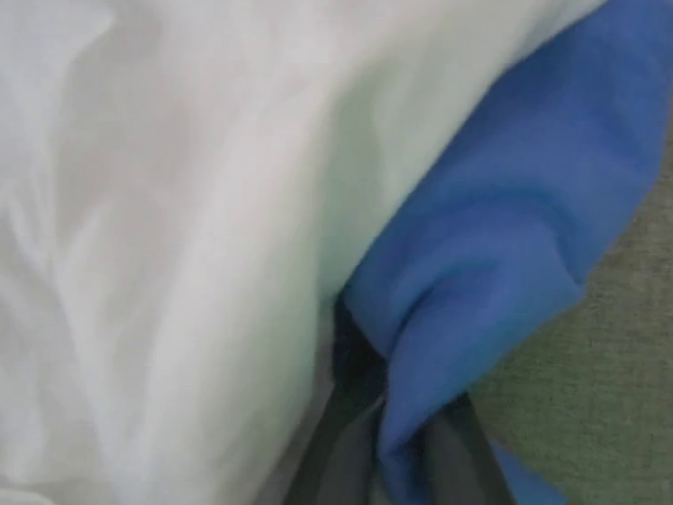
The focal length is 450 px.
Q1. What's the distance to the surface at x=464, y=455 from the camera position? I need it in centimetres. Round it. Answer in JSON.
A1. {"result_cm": 6}

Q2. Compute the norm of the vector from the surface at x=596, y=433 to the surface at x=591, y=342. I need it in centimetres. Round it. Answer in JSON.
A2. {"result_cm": 2}

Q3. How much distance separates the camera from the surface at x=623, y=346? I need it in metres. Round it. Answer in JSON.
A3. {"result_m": 0.10}

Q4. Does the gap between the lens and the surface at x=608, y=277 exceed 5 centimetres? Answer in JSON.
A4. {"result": true}

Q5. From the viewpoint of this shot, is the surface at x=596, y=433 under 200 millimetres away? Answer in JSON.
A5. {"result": true}

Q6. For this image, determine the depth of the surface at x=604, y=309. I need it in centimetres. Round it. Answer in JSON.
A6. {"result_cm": 10}

